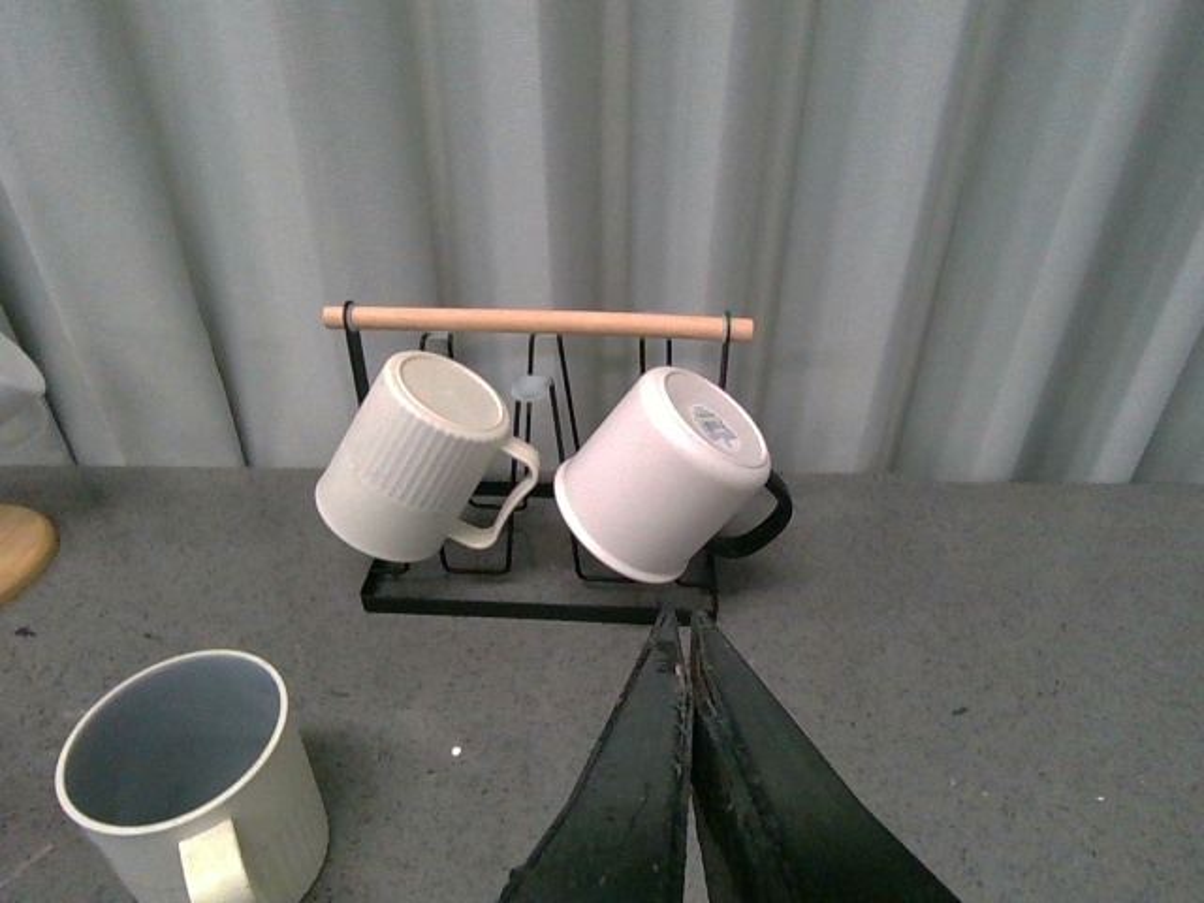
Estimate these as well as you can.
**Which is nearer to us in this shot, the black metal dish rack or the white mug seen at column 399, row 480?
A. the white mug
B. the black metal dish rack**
A. the white mug

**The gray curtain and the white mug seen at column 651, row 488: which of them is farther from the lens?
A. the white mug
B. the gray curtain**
B. the gray curtain

